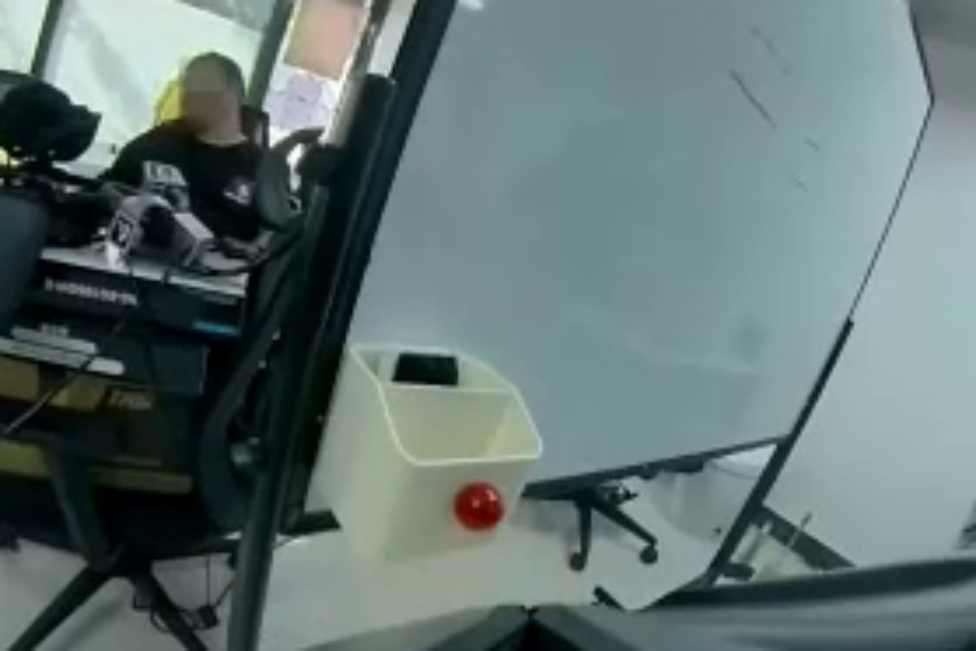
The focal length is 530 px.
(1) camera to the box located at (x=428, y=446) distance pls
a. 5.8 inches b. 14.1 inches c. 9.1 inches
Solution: b
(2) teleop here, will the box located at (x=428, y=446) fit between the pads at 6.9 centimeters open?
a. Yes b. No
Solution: b
